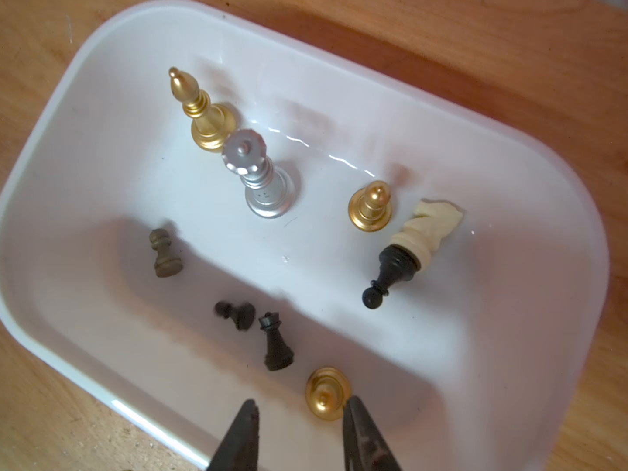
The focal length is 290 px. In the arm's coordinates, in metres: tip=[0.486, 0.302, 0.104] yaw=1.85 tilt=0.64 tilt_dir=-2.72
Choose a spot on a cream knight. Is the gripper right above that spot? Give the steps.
Cream knight: at (424, 237)
Where the gripper would land: (318, 362)
Gap right in the picture ≈ 0.059 m
Gap up in the picture ≈ 0.066 m
Picture right, in the arm's axes = (cos(yaw), sin(yaw)) = (cos(1.85), sin(1.85)) = (-0.276, 0.961)
Picture up, in the arm's axes = (-sin(yaw), cos(yaw)) = (-0.961, -0.276)
Move = gap right · picture right + gap up · picture up = 0.059 · (-0.276, 0.961) + 0.066 · (-0.961, -0.276) = (-0.080, 0.038) m
Goal = tip + move = (0.486, 0.302) + (-0.080, 0.038) = (0.406, 0.340) m
Distance to move = √((-0.080)² + 0.038²) = 0.089 m
Lined up (within 0.02 m)? 0.089 ≥ 0.02, so no
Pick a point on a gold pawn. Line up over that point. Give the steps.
Gold pawn: at (326, 394)
Where the gripper would land: (318, 362)
Gap right in the picture ≈ 0.005 m
Gap up in the picture ≈ -0.013 m
Picture right, in the arm's axes = (cos(yaw), sin(yaw)) = (cos(1.85), sin(1.85)) = (-0.276, 0.961)
Picture up, in the arm's axes = (-sin(yaw), cos(yaw)) = (-0.961, -0.276)
Move = gap right · picture right + gap up · picture up = 0.005 · (-0.276, 0.961) + (-0.013) · (-0.961, -0.276) = (0.011, 0.008) m
Goal = tip + move = (0.486, 0.302) + (0.011, 0.008) = (0.497, 0.310) m
Distance to move = √(0.011² + 0.008²) = 0.014 m
Lined up already (within 0.02 m)? 0.014 < 0.02, so yes
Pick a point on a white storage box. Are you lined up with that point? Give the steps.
White storage box: at (42, 182)
Where the gripper would land: (318, 362)
Gap right in the picture ≈ -0.135 m
Gap up in the picture ≈ 0.088 m
Picture right, in the arm's axes = (cos(yaw), sin(yaw)) = (cos(1.85), sin(1.85)) = (-0.276, 0.961)
Picture up, in the arm's axes = (-sin(yaw), cos(yaw)) = (-0.961, -0.276)
Move = gap right · picture right + gap up · picture up = -0.135 · (-0.276, 0.961) + 0.088 · (-0.961, -0.276) = (-0.047, -0.154) m
Goal = tip + move = (0.486, 0.302) + (-0.047, -0.154) = (0.439, 0.148) m
Distance to move = √((-0.047)² + (-0.154)²) = 0.161 m
Lined up (within 0.02 m)? 0.161 ≥ 0.02, so no
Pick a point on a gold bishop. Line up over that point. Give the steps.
Gold bishop: at (201, 115)
Where the gripper would land: (318, 362)
Gap right in the picture ≈ -0.064 m
Gap up in the picture ≈ 0.131 m
Picture right, in the arm's axes = (cos(yaw), sin(yaw)) = (cos(1.85), sin(1.85)) = (-0.276, 0.961)
Picture up, in the arm's axes = (-sin(yaw), cos(yaw)) = (-0.961, -0.276)
Move = gap right · picture right + gap up · picture up = -0.064 · (-0.276, 0.961) + 0.131 · (-0.961, -0.276) = (-0.108, -0.098) m
Goal = tip + move = (0.486, 0.302) + (-0.108, -0.098) = (0.378, 0.204) m
Distance to move = √((-0.108)² + (-0.098)²) = 0.146 m
Lined up already (within 0.02 m)? 0.146 ≥ 0.02, so no
